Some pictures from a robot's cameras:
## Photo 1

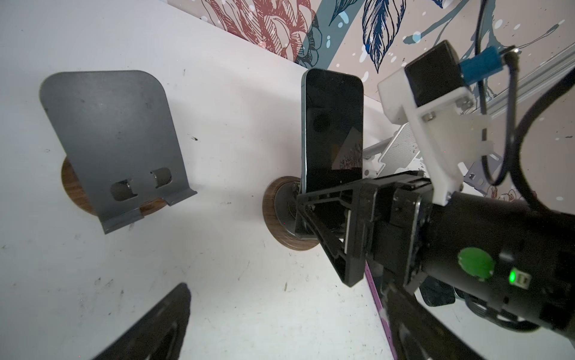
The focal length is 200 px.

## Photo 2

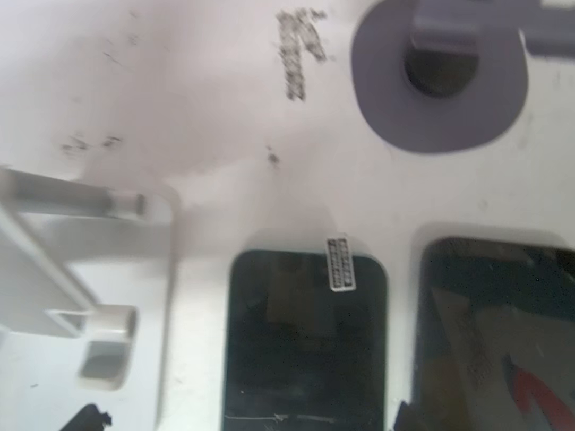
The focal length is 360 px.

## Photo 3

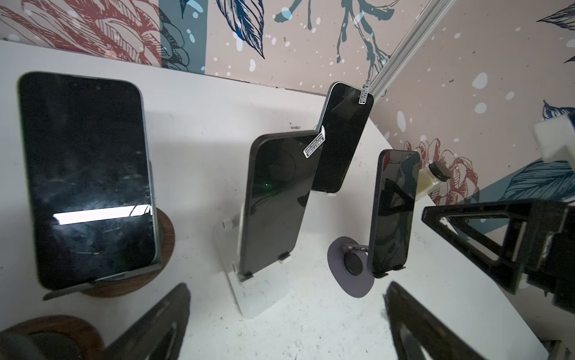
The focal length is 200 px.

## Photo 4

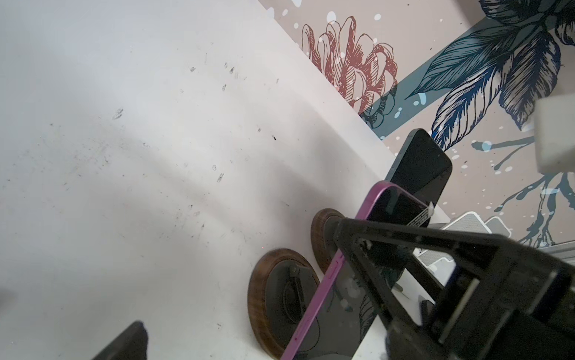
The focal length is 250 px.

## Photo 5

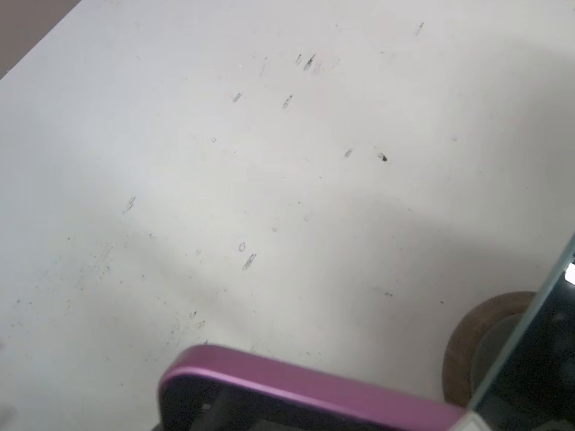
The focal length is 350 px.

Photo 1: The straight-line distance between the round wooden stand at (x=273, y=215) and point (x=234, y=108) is 166 mm.
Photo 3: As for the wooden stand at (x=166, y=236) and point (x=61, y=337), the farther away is the wooden stand at (x=166, y=236).
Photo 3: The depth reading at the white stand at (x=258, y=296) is 239 mm.
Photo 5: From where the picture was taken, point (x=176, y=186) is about 259 mm away.
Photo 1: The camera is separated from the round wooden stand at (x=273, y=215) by 241 mm.
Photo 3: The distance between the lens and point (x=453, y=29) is 533 mm.
